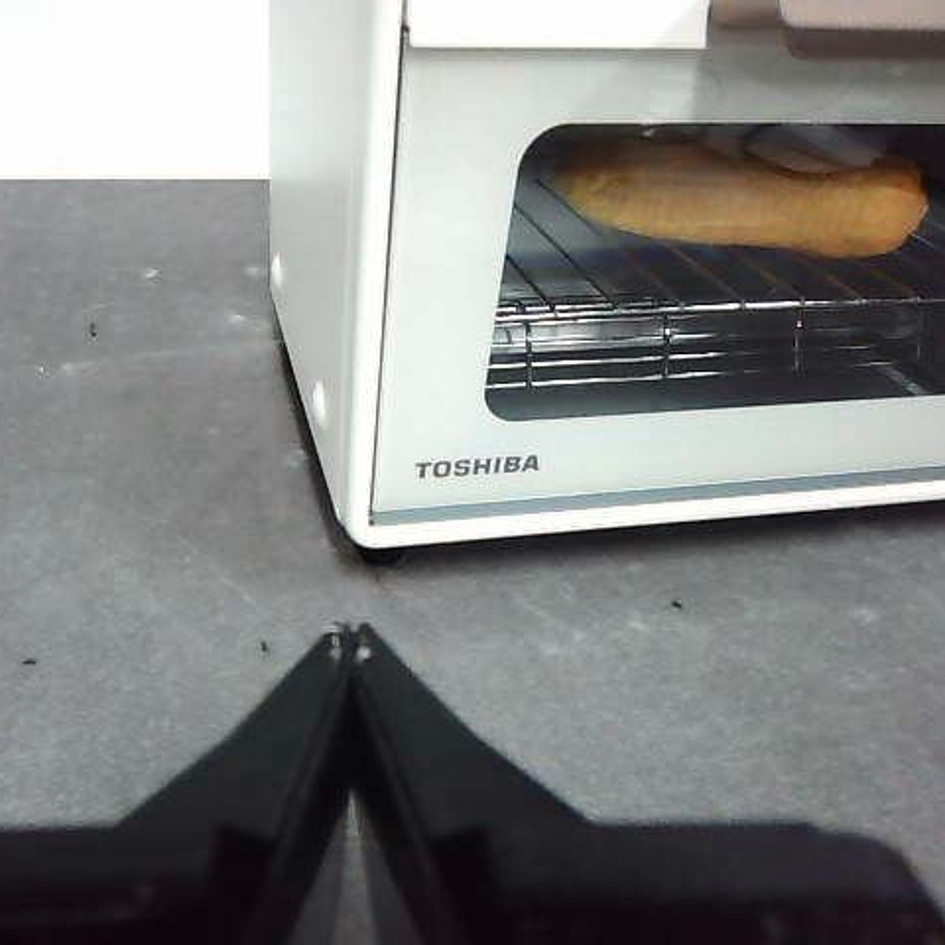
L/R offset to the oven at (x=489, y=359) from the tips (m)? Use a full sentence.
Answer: Relative to the jaws, the side-to-side position of the oven at (x=489, y=359) is 0.039 m to the right.
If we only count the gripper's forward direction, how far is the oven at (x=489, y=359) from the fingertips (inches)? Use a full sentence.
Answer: The axial distance from the jaws to the oven at (x=489, y=359) is 5.9 in.
